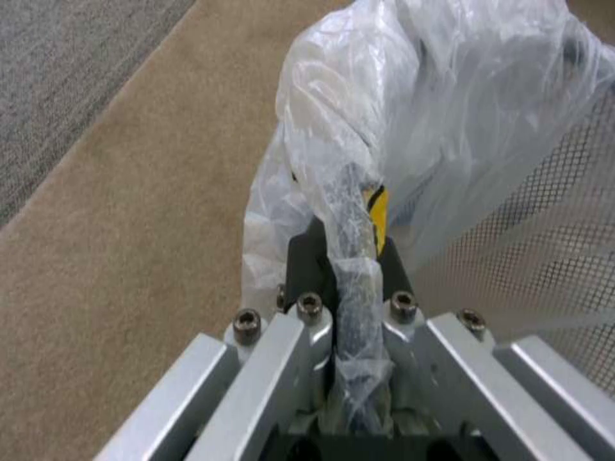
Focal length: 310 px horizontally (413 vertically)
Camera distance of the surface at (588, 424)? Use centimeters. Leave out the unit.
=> 6.1
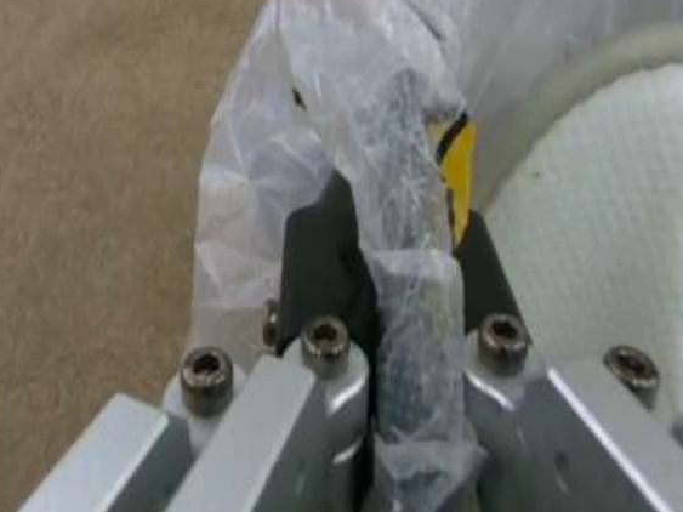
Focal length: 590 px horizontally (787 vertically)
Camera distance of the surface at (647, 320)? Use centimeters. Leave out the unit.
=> 15.8
